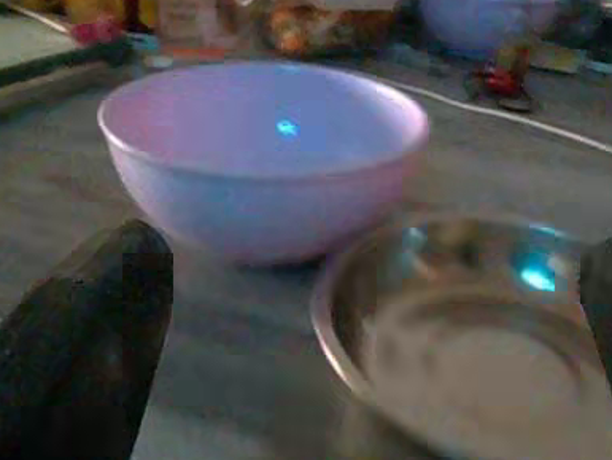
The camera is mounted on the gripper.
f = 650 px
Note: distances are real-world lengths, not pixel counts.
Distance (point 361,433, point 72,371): 15.3 cm
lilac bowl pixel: 263,156
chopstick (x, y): chopstick not visible
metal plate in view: yes
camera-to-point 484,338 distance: 24.0 cm
